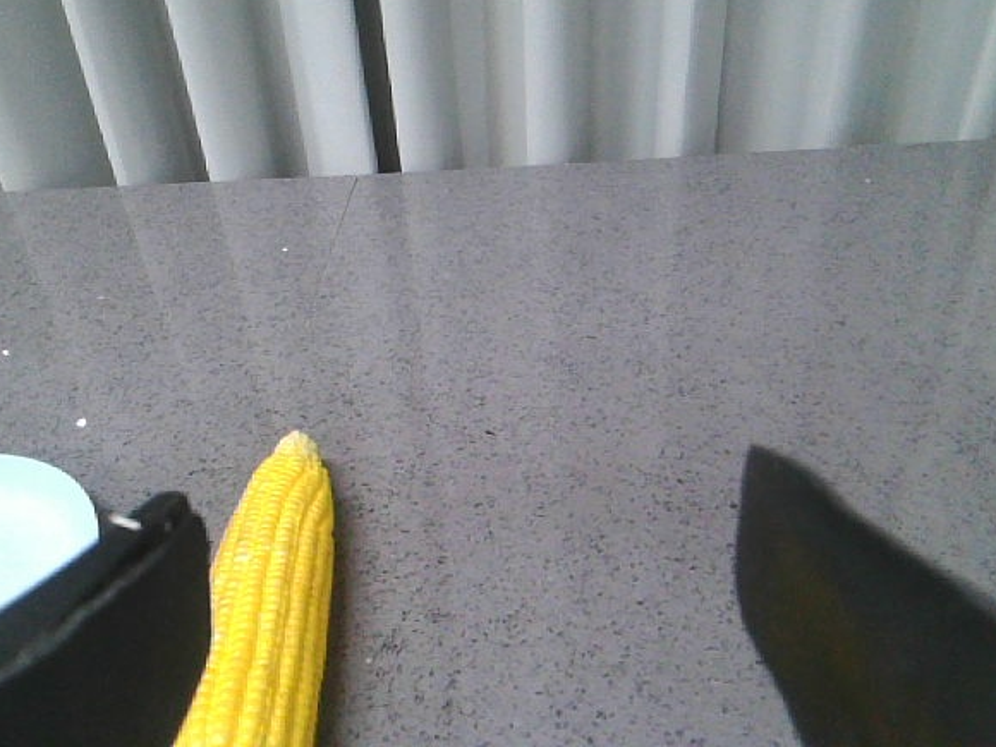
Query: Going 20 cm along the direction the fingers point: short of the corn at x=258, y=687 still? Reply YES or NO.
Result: NO.
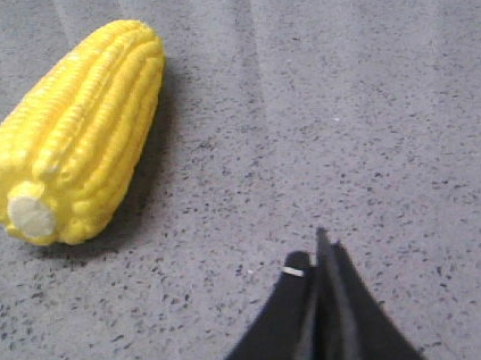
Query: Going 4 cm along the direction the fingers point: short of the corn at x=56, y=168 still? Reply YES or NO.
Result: YES.
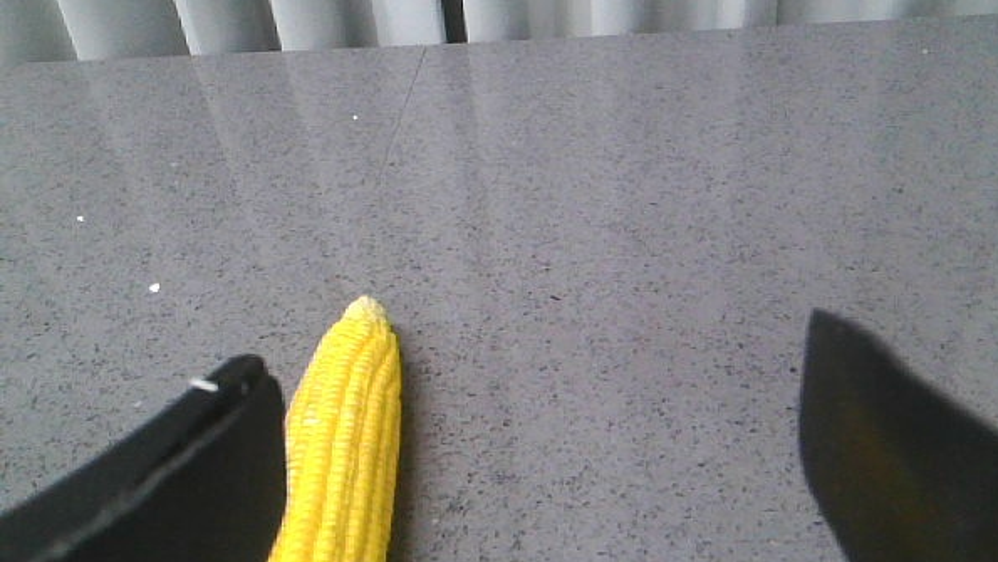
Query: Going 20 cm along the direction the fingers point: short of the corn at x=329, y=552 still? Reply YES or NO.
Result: NO.
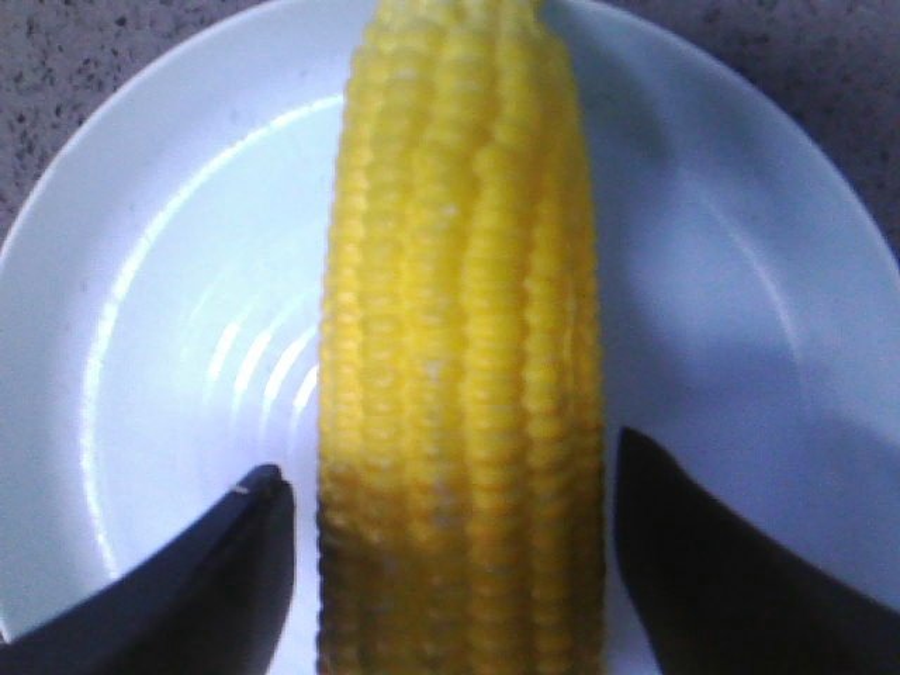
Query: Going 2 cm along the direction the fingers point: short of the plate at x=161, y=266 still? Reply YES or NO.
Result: YES.
